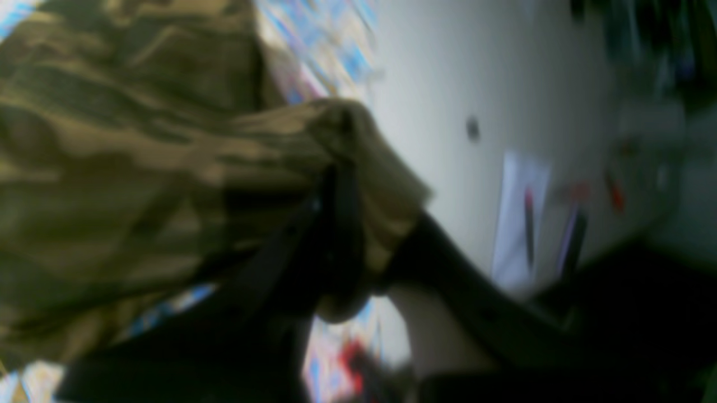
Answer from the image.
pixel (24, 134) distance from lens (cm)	15.7
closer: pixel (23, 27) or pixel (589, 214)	pixel (23, 27)
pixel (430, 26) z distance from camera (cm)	35.8
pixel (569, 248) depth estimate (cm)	58.4
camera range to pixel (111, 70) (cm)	17.8
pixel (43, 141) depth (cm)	16.1
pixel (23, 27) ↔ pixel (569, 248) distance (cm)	74.3
